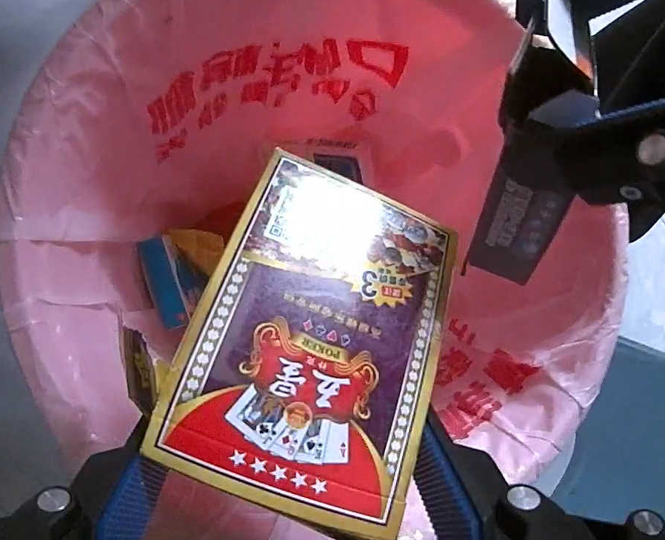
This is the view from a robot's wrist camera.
nearest to cam (the point at <144, 465>|the point at <400, 330>): the point at <144, 465>
depth reading for the point at <635, 398>: 26.1 cm
the point at <375, 68> camera depth: 23.8 cm
camera range to the point at <440, 442>: 9.4 cm
d(the point at <400, 330>, the point at <144, 465>): 6.6 cm
real distance the point at <635, 398> to the point at <375, 68>: 27.6 cm
closer to viewer the point at <509, 121> vs the point at <528, 261>: the point at <509, 121>
